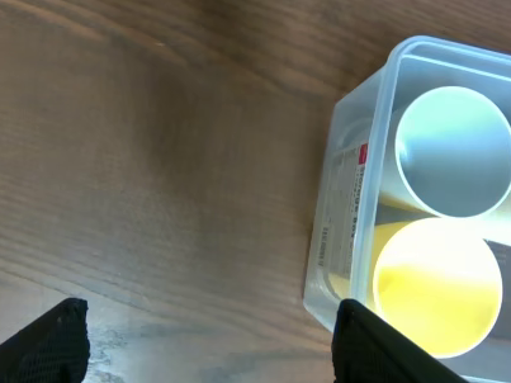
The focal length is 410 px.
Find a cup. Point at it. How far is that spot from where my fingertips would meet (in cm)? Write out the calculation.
Where the fingertips would meet: at (199, 321), depth ≈ 9.5 cm
Cup: at (450, 154), depth ≈ 25.8 cm
Forward = object depth - fingertip depth = 25.8 - 9.5 = 16.3 cm
Right of the fingertips ≈ 15.6 cm
Down from the fingertips ≈ -4.8 cm
Total distance = sqrt(forward^2 + right^2 + down^2) = sqrt(16.3^2 + 15.6^2 + (-4.8)^2) = 23.1 cm
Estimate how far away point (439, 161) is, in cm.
26.5
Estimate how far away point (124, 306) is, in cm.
28.7
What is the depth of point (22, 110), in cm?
28.7
